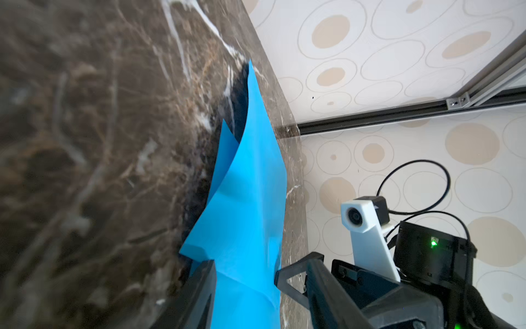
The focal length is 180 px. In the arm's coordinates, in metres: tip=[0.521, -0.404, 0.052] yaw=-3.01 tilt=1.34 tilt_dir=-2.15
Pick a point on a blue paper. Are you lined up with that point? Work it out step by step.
Blue paper: pixel (227, 238)
Spot straight below the gripper: (206, 265)
Gap right in the image ≈ 0.013 m
Gap up in the image ≈ 0.013 m
Image right, in the arm's axes = (cos(yaw), sin(yaw)) = (cos(-3.01), sin(-3.01)) = (-0.991, -0.131)
Image up, in the arm's axes = (-sin(yaw), cos(yaw)) = (0.131, -0.991)
Move = gap right × image right + gap up × image up = 0.013 × (-0.991, -0.131) + 0.013 × (0.131, -0.991) = (-0.011, -0.015) m
Goal = tip + move = (0.521, -0.404) + (-0.011, -0.015) = (0.510, -0.419) m
Length of the move = √((-0.011)² + (-0.015)²) = 0.019 m
Lined up (within 0.02 m)? 0.019 < 0.02, so yes
